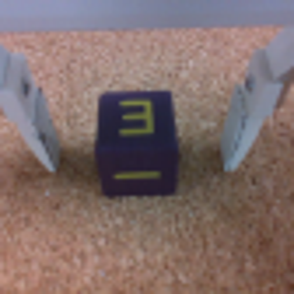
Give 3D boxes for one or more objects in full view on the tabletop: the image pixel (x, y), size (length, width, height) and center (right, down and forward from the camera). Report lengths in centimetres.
dark purple cube: [138, 148]; [3.7, 3.4, 3.5]; [-0.4, -0.1, 17.3] cm

